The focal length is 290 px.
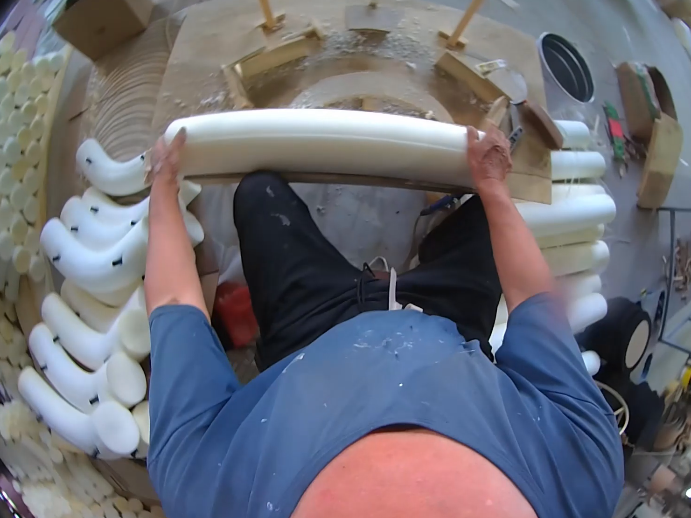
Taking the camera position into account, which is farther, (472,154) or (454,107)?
(454,107)

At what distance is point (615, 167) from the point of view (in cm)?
104.4

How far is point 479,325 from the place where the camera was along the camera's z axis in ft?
1.679

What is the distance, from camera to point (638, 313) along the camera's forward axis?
831mm

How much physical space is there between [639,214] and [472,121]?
1.659m

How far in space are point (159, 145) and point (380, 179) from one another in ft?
1.550

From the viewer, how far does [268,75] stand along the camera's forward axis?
593mm

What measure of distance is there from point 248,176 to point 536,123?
77.7 centimetres

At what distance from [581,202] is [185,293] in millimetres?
1326

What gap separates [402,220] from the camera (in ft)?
3.467

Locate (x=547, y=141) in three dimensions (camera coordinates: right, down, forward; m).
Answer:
(0.584, -0.355, 0.644)

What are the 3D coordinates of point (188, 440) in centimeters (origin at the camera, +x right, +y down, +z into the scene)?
(-14.3, 15.8, 19.0)

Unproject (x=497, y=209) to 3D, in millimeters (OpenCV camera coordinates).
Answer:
(252, -84, 431)

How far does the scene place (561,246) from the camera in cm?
96.5

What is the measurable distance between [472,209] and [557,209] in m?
0.641

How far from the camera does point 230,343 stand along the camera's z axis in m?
1.057

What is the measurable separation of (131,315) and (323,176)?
66.2cm

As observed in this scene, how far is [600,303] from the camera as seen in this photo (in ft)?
3.077

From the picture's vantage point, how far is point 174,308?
33.2 centimetres
